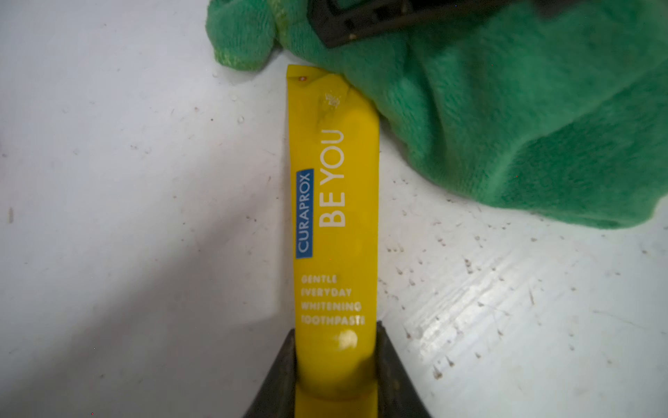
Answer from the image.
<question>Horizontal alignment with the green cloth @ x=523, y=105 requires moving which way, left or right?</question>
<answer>Going by the photo, right.</answer>
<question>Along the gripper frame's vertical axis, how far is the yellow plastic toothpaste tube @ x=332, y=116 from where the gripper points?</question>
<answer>You'd move 7.5cm up.</answer>
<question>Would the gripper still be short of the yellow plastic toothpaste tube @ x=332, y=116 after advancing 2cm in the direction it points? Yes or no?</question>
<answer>yes</answer>
